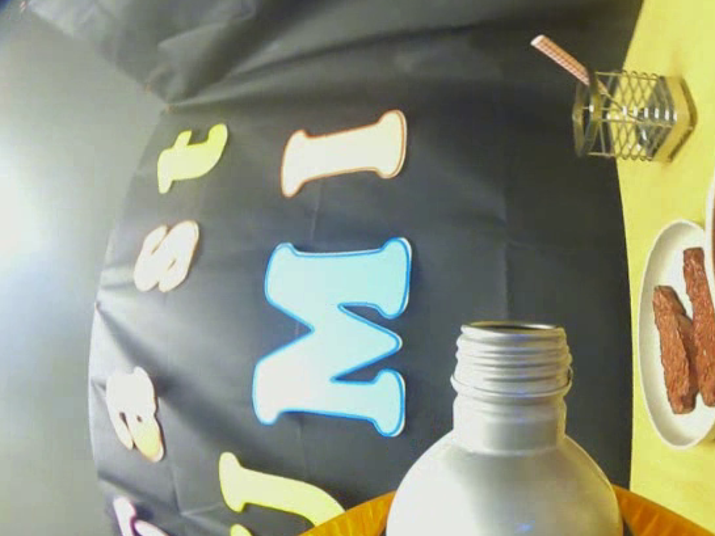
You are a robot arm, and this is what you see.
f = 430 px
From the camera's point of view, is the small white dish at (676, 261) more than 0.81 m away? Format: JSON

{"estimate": false}

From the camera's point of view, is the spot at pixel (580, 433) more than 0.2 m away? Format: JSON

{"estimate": true}

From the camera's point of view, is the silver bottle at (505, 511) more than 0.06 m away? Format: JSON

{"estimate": true}

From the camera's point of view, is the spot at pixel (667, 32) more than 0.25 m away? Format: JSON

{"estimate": true}

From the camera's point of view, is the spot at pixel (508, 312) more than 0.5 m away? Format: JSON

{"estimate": true}

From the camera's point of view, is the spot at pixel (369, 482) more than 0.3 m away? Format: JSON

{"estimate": true}

